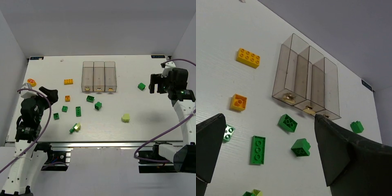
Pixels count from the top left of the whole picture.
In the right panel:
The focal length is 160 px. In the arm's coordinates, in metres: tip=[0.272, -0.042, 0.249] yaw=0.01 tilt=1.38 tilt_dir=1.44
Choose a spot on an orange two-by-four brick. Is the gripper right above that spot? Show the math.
Orange two-by-four brick: pixel (248, 57)
Where the gripper would land: (203, 148)
Error right in the image: about 0.064 m
Error up in the image: about 0.242 m
Image right, in the arm's axes = (cos(yaw), sin(yaw)) = (cos(0.01), sin(0.01)) = (1.000, 0.010)
Image up, in the arm's axes = (-sin(yaw), cos(yaw)) = (-0.010, 1.000)
Move = error right * image right + error up * image up = 0.064 * (1.000, 0.010) + 0.242 * (-0.010, 1.000) = (0.062, 0.243) m
Goal = tip + move = (0.272, -0.042) + (0.062, 0.243) = (0.334, 0.201) m
Distance to move = sqrt(0.062^2 + 0.243^2) = 0.251 m
Lined up (within 0.02 m)? 0.251 >= 0.02, so no
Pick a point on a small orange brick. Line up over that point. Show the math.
Small orange brick: pixel (238, 102)
Where the gripper would land: (203, 148)
Error right in the image: about 0.056 m
Error up in the image: about 0.112 m
Image right, in the arm's axes = (cos(yaw), sin(yaw)) = (cos(0.01), sin(0.01)) = (1.000, 0.010)
Image up, in the arm's axes = (-sin(yaw), cos(yaw)) = (-0.010, 1.000)
Move = error right * image right + error up * image up = 0.056 * (1.000, 0.010) + 0.112 * (-0.010, 1.000) = (0.055, 0.113) m
Goal = tip + move = (0.272, -0.042) + (0.055, 0.113) = (0.327, 0.071) m
Distance to move = sqrt(0.055^2 + 0.113^2) = 0.126 m
Lined up before moving (within 0.02 m)? 0.126 >= 0.02, so no
